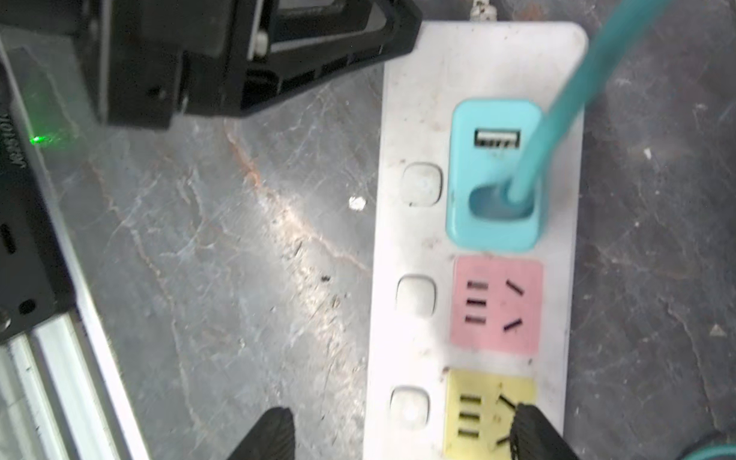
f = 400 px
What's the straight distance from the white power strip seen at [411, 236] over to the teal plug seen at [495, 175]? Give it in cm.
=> 5.7 cm
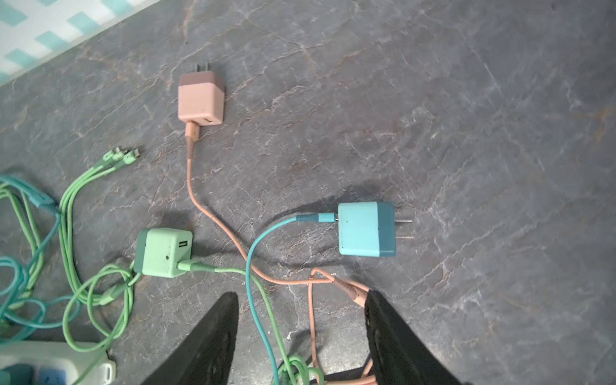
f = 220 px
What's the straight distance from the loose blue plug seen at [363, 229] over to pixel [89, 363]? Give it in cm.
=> 29.7 cm
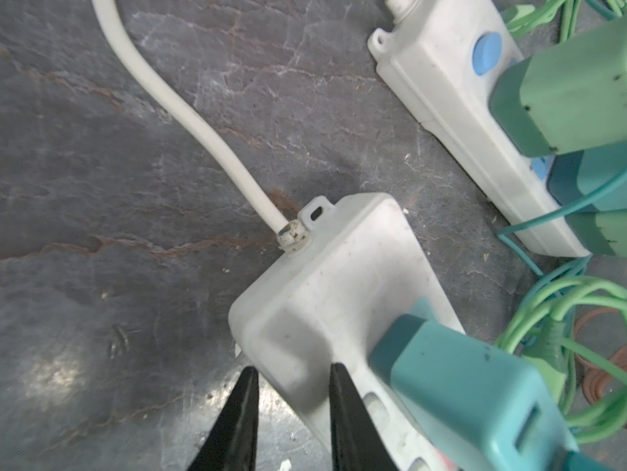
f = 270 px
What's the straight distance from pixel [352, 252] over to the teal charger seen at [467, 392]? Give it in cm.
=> 4.9 cm
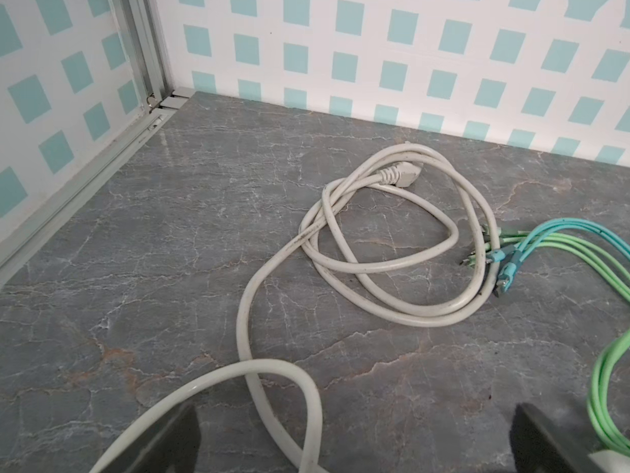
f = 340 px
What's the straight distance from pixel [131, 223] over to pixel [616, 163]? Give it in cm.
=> 56.2 cm
